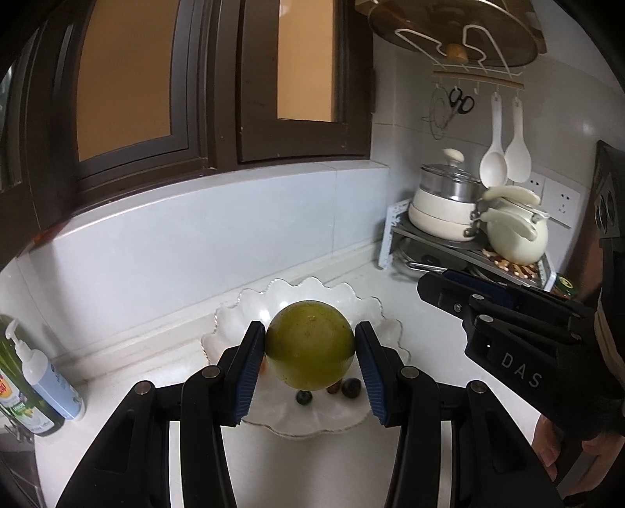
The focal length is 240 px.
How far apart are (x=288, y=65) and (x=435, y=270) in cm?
53.3

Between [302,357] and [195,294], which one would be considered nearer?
[302,357]

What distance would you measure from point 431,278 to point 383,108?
537 millimetres

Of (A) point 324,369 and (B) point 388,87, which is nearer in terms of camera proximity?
(A) point 324,369

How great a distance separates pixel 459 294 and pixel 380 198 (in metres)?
0.498

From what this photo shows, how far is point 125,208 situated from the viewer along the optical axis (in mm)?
251

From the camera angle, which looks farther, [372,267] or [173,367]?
[372,267]

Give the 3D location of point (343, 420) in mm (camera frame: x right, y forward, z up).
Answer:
(40, 233, -179)

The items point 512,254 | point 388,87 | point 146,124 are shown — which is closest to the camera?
point 146,124

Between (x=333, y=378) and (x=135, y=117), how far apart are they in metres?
0.501

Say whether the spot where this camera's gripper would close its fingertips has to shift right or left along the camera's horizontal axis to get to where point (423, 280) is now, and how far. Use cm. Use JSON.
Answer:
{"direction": "right", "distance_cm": 7.8}

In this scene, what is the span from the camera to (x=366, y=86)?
0.465m

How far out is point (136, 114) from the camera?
289 millimetres

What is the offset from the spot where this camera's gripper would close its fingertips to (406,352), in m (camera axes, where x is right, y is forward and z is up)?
(0.130, 0.158, -0.082)

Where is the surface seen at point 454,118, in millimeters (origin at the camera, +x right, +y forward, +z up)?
(336, 402, 338)

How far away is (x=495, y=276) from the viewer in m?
0.390

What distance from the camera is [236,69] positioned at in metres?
0.299

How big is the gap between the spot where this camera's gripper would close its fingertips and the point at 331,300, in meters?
0.295

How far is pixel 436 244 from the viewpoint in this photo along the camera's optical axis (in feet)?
1.471

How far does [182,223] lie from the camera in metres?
0.310

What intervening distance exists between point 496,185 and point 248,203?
1.648ft

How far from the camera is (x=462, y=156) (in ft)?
1.324

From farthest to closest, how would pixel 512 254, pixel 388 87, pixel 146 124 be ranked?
pixel 388 87 → pixel 512 254 → pixel 146 124

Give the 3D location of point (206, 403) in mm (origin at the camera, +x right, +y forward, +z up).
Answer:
(-32, 60, -43)

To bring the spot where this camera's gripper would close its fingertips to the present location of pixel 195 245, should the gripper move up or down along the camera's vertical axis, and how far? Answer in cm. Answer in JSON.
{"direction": "up", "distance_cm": 6.5}

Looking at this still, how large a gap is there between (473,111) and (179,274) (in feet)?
2.202

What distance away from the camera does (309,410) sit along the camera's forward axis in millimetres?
276
